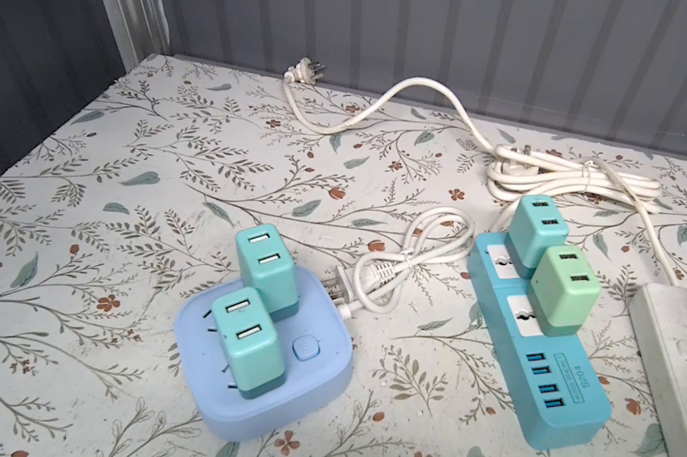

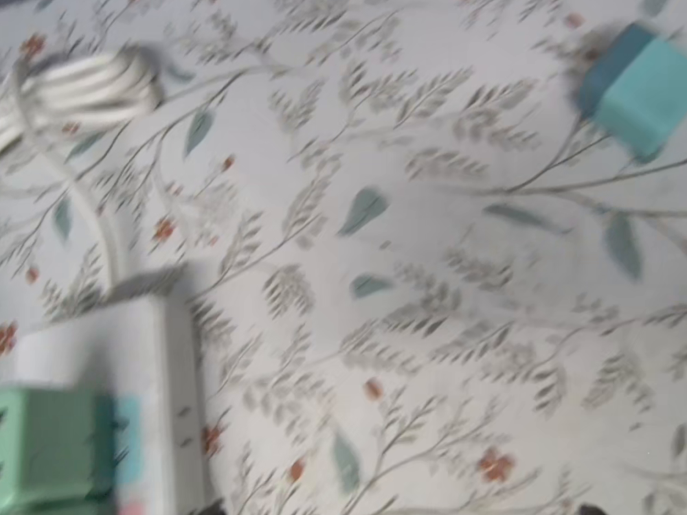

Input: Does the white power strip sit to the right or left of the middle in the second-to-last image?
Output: right
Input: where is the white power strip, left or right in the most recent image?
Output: left
